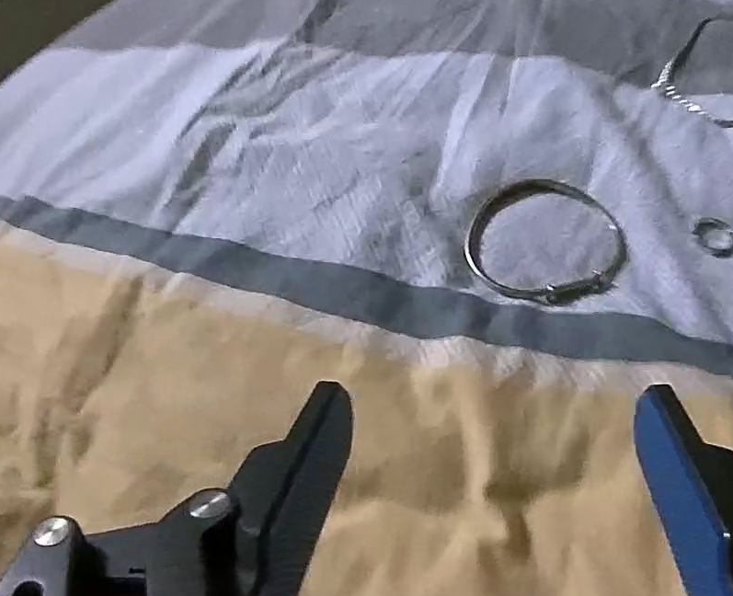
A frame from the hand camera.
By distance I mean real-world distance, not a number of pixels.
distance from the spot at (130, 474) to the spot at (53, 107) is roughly 13.7 in
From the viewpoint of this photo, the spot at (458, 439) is 7.6 in away.
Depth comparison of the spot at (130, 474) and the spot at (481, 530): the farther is the spot at (130, 474).
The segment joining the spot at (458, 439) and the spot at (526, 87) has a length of 8.4 in.
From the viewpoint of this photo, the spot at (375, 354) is 8.7 in away.
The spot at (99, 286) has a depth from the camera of 10.7 in.
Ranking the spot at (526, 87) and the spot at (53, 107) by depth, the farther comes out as the spot at (53, 107).
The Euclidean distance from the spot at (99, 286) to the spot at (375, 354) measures 6.0 in.
